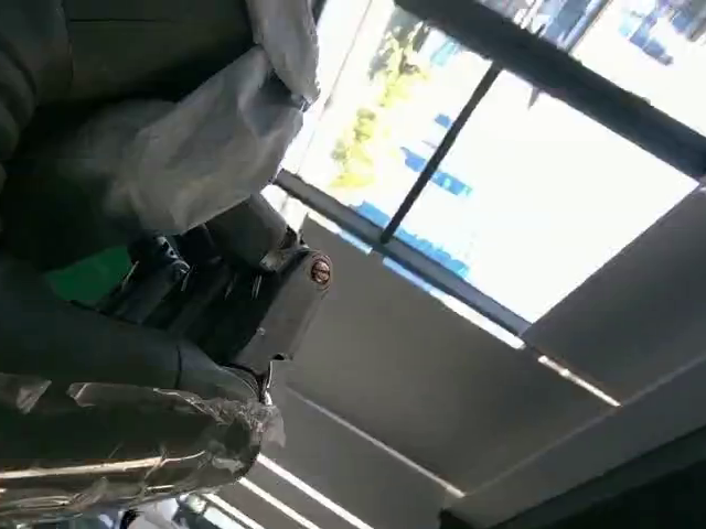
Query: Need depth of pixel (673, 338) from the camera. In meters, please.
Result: 2.59 m
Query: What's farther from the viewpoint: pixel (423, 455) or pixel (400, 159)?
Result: pixel (423, 455)
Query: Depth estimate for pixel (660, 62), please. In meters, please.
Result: 2.28 m
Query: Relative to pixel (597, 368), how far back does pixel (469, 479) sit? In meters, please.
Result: 0.73 m
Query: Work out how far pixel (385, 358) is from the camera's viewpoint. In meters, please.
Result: 3.20 m
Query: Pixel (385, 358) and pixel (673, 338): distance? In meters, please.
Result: 1.58 m
